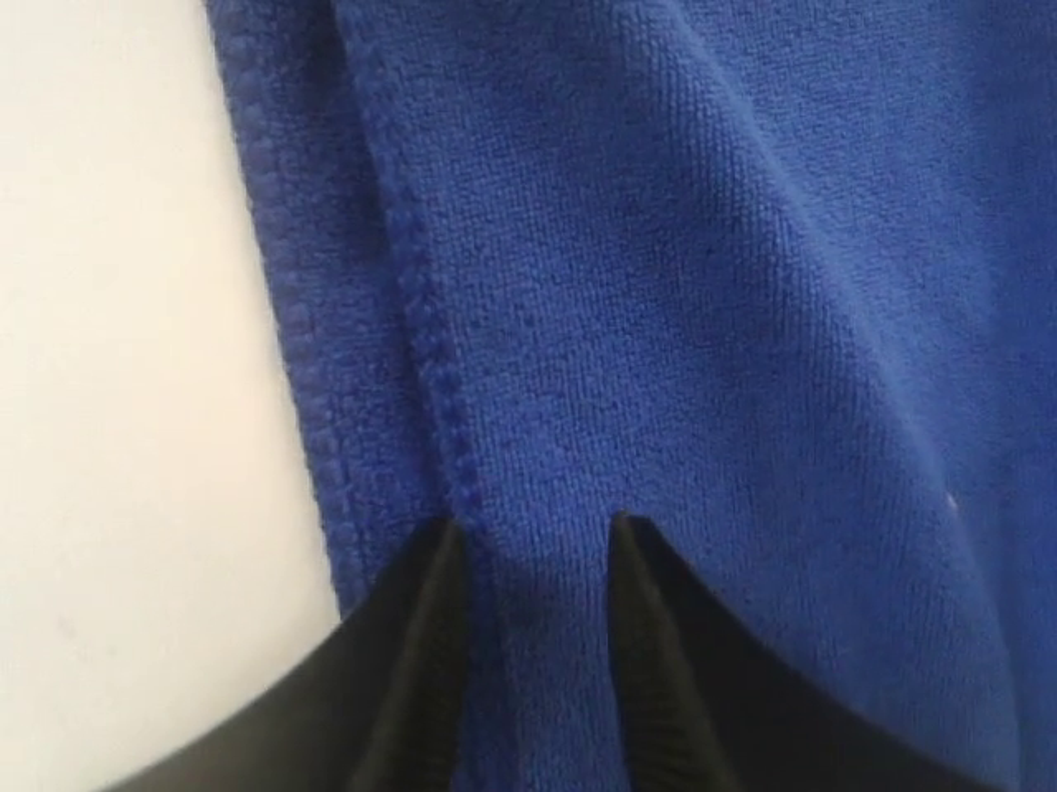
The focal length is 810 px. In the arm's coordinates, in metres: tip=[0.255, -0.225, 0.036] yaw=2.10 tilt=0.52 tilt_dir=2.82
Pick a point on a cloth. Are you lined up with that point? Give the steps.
Cloth: pixel (692, 299)
Where the gripper would land: (515, 562)
Gap right in the picture ~ 0.030 m
Gap up in the picture ~ 0.041 m
Picture right, in the arm's axes = (cos(yaw), sin(yaw)) = (cos(2.10), sin(2.10)) = (-0.505, 0.863)
Picture up, in the arm's axes = (-sin(yaw), cos(yaw)) = (-0.863, -0.505)
Move = gap right * picture right + gap up * picture up = 0.030 * (-0.505, 0.863) + 0.041 * (-0.863, -0.505) = (-0.051, 0.005) m
Goal = tip + move = (0.255, -0.225) + (-0.051, 0.005) = (0.204, -0.220) m
Length of the move = sqrt((-0.051)**2 + 0.005**2) = 0.051 m
Lined up (within 0.02 m)? 0.051 >= 0.02, so no
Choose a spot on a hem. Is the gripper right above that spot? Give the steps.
Hem: pixel (433, 350)
Where the gripper would land: (515, 562)
Gap right in the picture ~ -0.013 m
Gap up in the picture ~ 0.033 m
Picture right, in the arm's axes = (cos(yaw), sin(yaw)) = (cos(2.10), sin(2.10)) = (-0.505, 0.863)
Picture up, in the arm's axes = (-sin(yaw), cos(yaw)) = (-0.863, -0.505)
Move = gap right * picture right + gap up * picture up = -0.013 * (-0.505, 0.863) + 0.033 * (-0.863, -0.505) = (-0.022, -0.028) m
Goal = tip + move = (0.255, -0.225) + (-0.022, -0.028) = (0.233, -0.253) m
Length of the move = sqrt((-0.022)**2 + (-0.028)**2) = 0.036 m
Lined up (within 0.02 m)? 0.036 >= 0.02, so no
